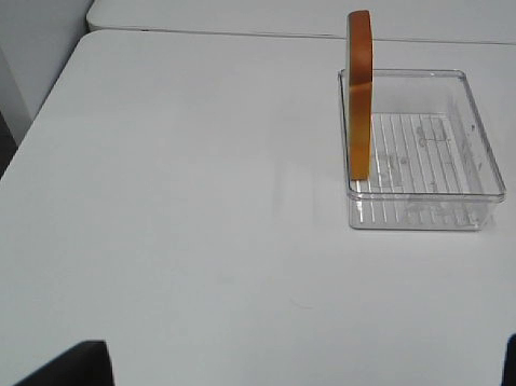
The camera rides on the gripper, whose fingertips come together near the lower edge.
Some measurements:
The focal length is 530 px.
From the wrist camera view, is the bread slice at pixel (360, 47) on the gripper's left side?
no
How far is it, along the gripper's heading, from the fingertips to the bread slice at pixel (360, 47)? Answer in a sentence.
The gripper's remaining advance to be level with the bread slice at pixel (360, 47) is 14.5in.
